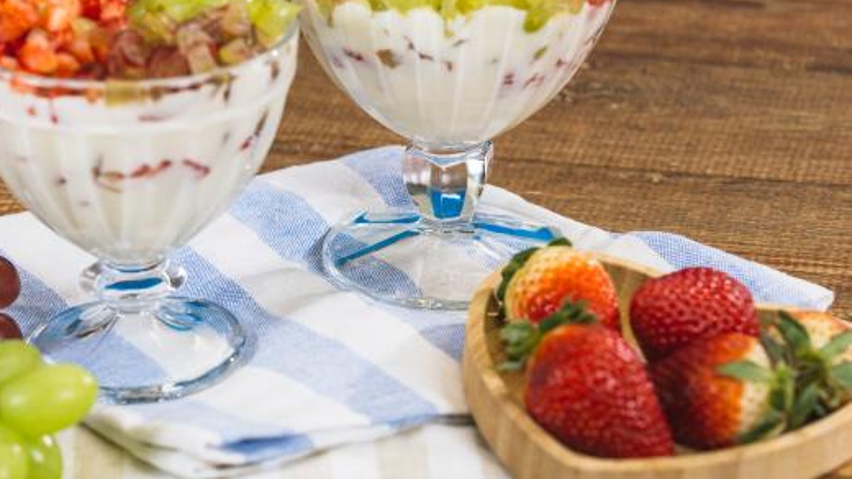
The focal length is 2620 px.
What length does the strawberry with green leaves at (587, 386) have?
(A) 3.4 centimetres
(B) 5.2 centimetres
B
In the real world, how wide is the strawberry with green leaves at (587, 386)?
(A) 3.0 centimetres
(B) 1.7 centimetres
A
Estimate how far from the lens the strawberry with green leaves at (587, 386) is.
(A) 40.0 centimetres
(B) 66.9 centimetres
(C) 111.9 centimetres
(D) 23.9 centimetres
B
